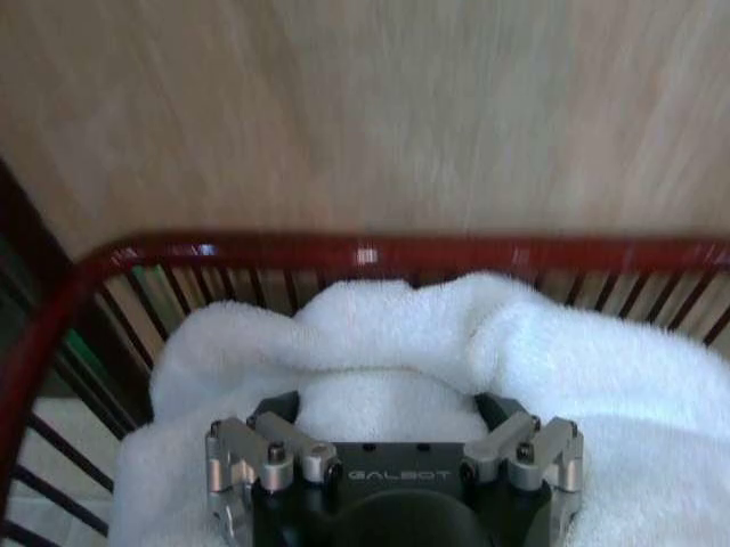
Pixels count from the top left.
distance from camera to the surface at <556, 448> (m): 0.135
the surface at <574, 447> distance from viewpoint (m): 0.144
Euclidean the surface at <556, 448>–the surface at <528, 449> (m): 0.014
